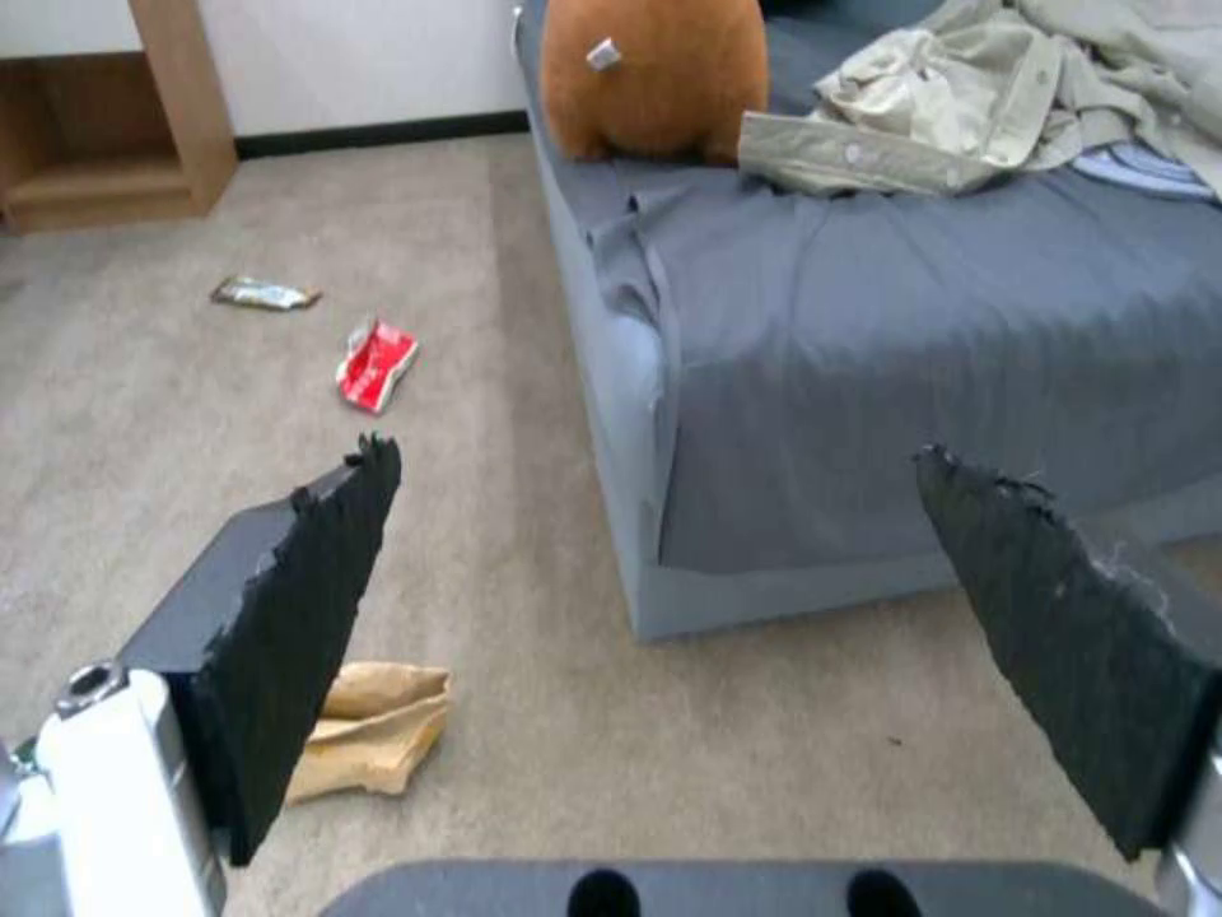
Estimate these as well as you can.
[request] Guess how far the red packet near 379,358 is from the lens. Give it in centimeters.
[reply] Somewhere near 103.8 cm.
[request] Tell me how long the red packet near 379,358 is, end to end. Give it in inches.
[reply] That's around 5.8 in.
